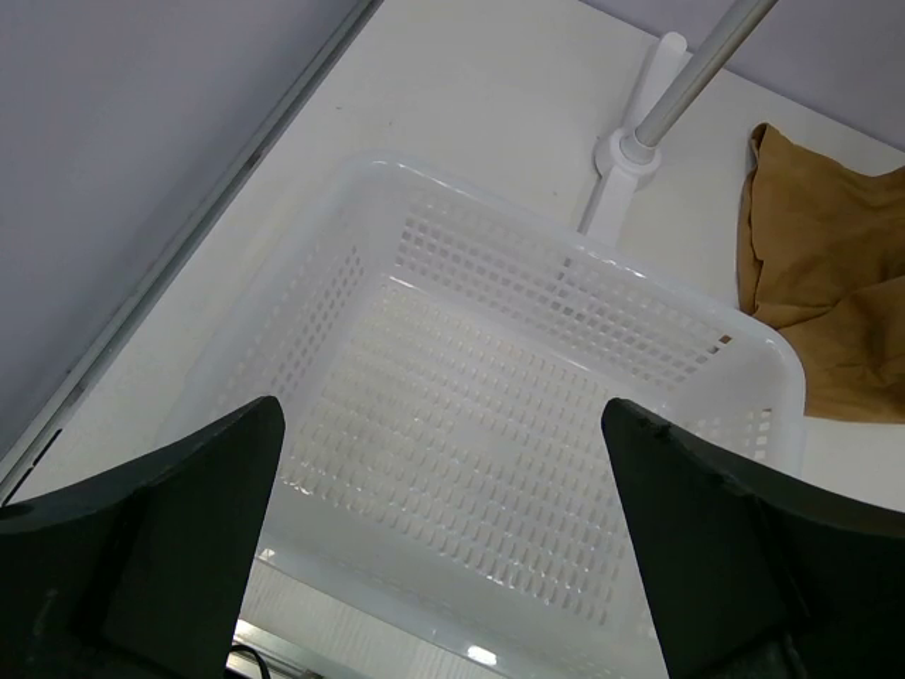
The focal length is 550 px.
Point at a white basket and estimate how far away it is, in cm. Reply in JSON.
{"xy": [444, 340], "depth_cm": 44.2}
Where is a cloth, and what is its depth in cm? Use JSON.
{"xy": [822, 225], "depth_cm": 56.4}
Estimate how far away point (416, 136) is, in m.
0.518
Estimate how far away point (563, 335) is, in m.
0.437
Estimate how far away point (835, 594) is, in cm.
6.4
